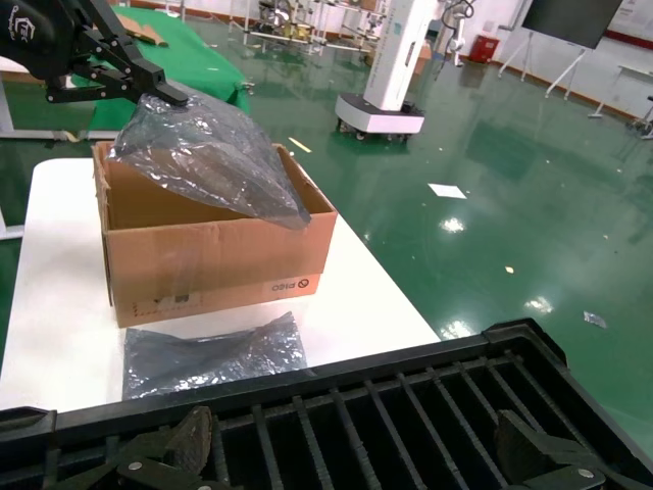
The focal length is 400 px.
the bag at (x=209, y=153) camera distance: 0.3 m
the box at (x=214, y=255) camera distance: 0.5 m
point (x=391, y=66) camera distance: 3.1 m
